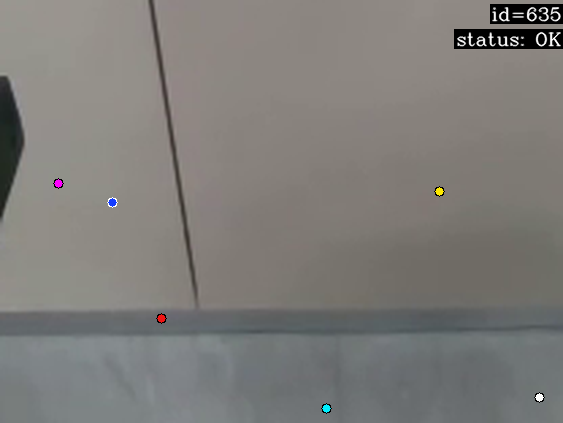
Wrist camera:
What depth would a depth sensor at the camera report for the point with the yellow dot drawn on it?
0.62 meters

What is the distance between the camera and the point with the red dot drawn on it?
0.78 meters

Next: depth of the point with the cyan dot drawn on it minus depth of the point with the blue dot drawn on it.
0.14 meters

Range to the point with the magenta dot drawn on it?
0.61 meters

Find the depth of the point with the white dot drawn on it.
0.77 meters

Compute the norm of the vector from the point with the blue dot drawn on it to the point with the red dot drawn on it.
0.19 meters

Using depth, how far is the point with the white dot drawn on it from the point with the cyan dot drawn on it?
0.18 meters

